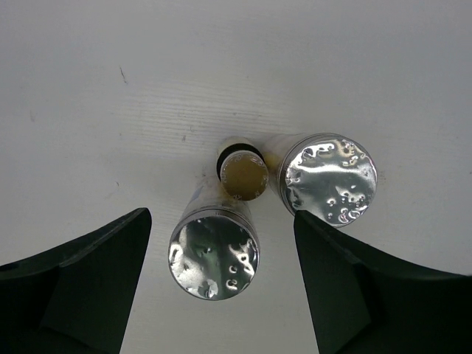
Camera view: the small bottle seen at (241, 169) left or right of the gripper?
right
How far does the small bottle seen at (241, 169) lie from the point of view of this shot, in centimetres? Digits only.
16.5
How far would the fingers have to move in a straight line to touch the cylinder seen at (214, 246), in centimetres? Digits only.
3.3
